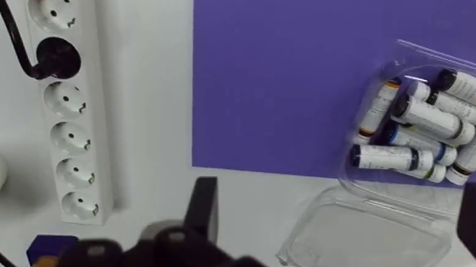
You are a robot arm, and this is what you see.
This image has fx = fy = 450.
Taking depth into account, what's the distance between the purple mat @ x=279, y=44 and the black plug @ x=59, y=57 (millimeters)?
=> Roughly 202 millimeters
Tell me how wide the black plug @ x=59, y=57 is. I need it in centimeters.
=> Roughly 4 centimeters
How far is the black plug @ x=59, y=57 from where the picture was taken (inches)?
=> Roughly 16 inches
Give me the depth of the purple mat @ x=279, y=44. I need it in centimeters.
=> Roughly 44 centimeters
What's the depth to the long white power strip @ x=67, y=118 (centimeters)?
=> Roughly 44 centimeters
